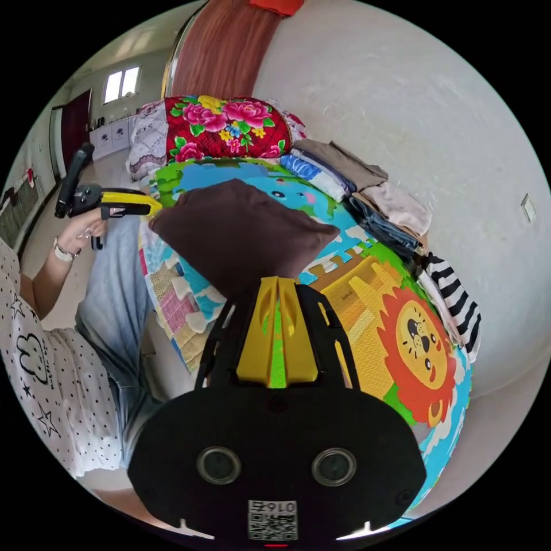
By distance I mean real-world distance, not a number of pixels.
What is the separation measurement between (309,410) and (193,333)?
220 mm

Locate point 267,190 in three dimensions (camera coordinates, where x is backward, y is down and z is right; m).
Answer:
(-0.471, -0.286, -0.031)

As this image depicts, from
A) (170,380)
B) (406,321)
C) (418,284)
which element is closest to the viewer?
(406,321)

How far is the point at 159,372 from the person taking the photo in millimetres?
528

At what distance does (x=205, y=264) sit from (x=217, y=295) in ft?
0.18

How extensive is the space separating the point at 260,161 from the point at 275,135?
185 mm

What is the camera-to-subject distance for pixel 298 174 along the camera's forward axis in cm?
61.1

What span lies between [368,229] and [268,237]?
1.357 ft

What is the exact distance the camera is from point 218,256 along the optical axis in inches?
9.58

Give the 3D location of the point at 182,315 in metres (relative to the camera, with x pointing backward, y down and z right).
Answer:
(-0.229, 0.056, -0.150)

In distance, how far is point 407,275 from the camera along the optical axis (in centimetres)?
43.4

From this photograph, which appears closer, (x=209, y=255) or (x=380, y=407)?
(x=380, y=407)

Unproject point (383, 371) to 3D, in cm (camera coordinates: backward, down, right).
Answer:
(-22.2, 15.8, 18.5)

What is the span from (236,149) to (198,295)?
0.68 metres

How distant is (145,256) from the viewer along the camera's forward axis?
282mm

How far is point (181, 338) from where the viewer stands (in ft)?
0.72

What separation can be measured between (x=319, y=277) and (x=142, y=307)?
0.47 metres

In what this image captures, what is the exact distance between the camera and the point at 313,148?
54.7 cm

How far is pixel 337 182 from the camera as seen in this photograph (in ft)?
1.82

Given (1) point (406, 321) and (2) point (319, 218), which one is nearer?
(1) point (406, 321)

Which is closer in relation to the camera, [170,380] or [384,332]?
[384,332]

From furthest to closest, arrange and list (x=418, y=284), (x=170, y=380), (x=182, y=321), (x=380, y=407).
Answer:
1. (x=170, y=380)
2. (x=418, y=284)
3. (x=182, y=321)
4. (x=380, y=407)

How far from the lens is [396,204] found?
0.46 metres
